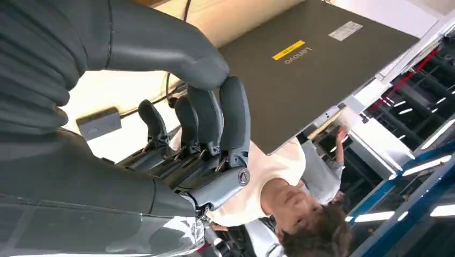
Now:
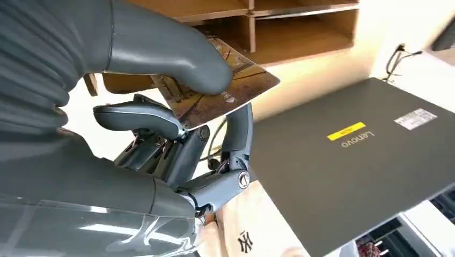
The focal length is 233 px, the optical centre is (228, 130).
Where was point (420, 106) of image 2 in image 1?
[350, 19]
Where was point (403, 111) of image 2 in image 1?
[336, 25]
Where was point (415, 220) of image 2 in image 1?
[363, 137]
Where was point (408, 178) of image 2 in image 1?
[338, 80]
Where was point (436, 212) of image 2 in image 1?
[379, 127]
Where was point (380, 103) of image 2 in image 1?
[317, 20]
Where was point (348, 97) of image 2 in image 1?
[290, 19]
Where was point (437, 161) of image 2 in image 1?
[360, 63]
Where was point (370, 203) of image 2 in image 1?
[308, 105]
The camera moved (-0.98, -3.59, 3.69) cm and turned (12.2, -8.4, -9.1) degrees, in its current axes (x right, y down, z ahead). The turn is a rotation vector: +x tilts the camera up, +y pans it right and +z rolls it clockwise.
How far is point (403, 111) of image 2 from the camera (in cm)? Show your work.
Match in image 1: (336, 25)
Lens distortion: small
Without the rotation = (336, 25) rotated by (-12.2, 8.4, 9.1) degrees = (384, 95)
Disparity in x = 384 - 403 = -19 px
Pixels from centre = 384 - 228 = 156 px
Depth = (focal length * move right - pixels from centre * move ahead) / disparity = (233 * (-0.98) - 156 * 3.69) / (-19) = (-228.34 - 575.64) / (-19) = -803.98 / (-19) = 42.3 cm
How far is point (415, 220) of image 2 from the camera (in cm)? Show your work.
Match in image 1: (363, 137)
Lens distortion: small
Without the rotation = (363, 137) rotated by (-12.2, 8.4, 9.1) degrees = (413, 219)
Disparity in x = 413 - 415 = -2 px, too small to triangulate
Depth ~ 438.9 cm
